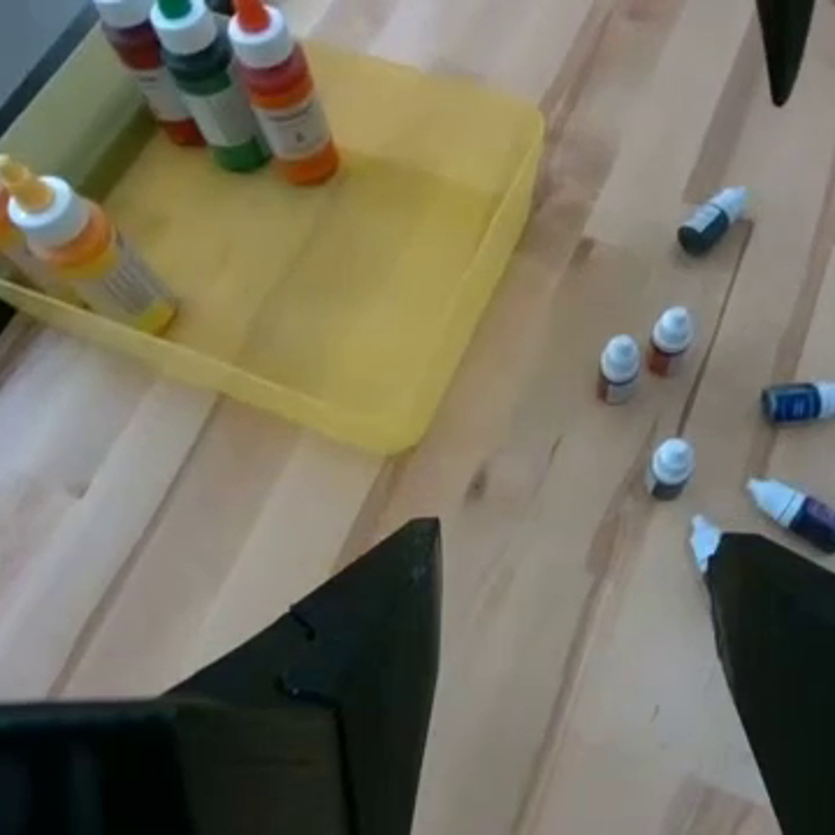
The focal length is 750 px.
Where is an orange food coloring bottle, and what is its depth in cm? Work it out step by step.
Position in the image: (270, 56)
Edge pixels: (252, 101), (311, 80)
Span in pixels = √((311 − 252)² + (101 − 80)²) = 63 px
True span ≈ 3.2 cm
Depth = focal length × true span / span in pixels = 750 × 3.2 / 63 = 38.1 cm
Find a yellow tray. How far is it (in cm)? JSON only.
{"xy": [332, 279], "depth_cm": 41.2}
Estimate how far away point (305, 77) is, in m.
0.379
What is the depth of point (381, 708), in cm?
7.1
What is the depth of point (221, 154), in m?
0.431
